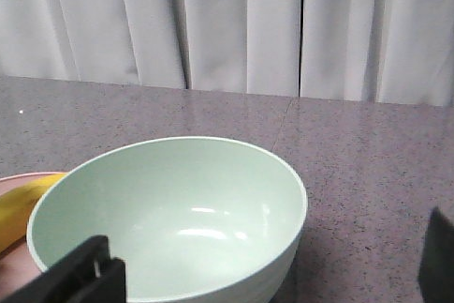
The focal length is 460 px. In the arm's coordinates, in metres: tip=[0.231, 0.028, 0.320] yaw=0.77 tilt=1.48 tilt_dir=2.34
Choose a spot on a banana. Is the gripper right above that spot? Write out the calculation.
Banana: pixel (4, 217)
Where the gripper would land: below the picture
Offset right in the picture ≈ -0.244 m
Offset up in the picture ≈ 0.258 m
Picture right, in the arm's axes = (cos(yaw), sin(yaw)) = (cos(0.77), sin(0.77)) = (0.718, 0.696)
Picture up, in the arm's axes = (-sin(yaw), cos(yaw)) = (-0.696, 0.718)
Move = offset right × picture right + offset up × picture up = -0.244 × (0.718, 0.696) + 0.258 × (-0.696, 0.718) = (-0.355, 0.015) m
New position = tip + move = (0.231, 0.028) + (-0.355, 0.015) = (-0.124, 0.043) m
Length of the move = √((-0.355)² + 0.015²) = 0.355 m
Lined up (within 0.02 m)? 0.355 ≥ 0.02, so no
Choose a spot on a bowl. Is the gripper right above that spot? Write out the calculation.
Bowl: pixel (201, 214)
Where the gripper would land: below the picture
Offset right in the picture ≈ -0.066 m
Offset up in the picture ≈ 0.266 m
Picture right, in the arm's axes = (cos(yaw), sin(yaw)) = (cos(0.77), sin(0.77)) = (0.718, 0.696)
Picture up, in the arm's axes = (-sin(yaw), cos(yaw)) = (-0.696, 0.718)
Move = offset right × picture right + offset up × picture up = -0.066 × (0.718, 0.696) + 0.266 × (-0.696, 0.718) = (-0.233, 0.145) m
New position = tip + move = (0.231, 0.028) + (-0.233, 0.145) = (-0.002, 0.173) m
Length of the move = √((-0.233)² + 0.145²) = 0.274 m
Lined up (within 0.02 m)? 0.274 ≥ 0.02, so no
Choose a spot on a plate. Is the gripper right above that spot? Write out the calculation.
Plate: pixel (16, 268)
Where the gripper would land: below the picture
Offset right in the picture ≈ -0.227 m
Offset up in the picture ≈ 0.226 m
Picture right, in the arm's axes = (cos(yaw), sin(yaw)) = (cos(0.77), sin(0.77)) = (0.718, 0.696)
Picture up, in the arm's axes = (-sin(yaw), cos(yaw)) = (-0.696, 0.718)
Move = offset right × picture right + offset up × picture up = -0.227 × (0.718, 0.696) + 0.226 × (-0.696, 0.718) = (-0.320, 0.004) m
New position = tip + move = (0.231, 0.028) + (-0.320, 0.004) = (-0.089, 0.032) m
Length of the move = √((-0.320)² + 0.004²) = 0.320 m
Lined up (within 0.02 m)? 0.320 ≥ 0.02, so no
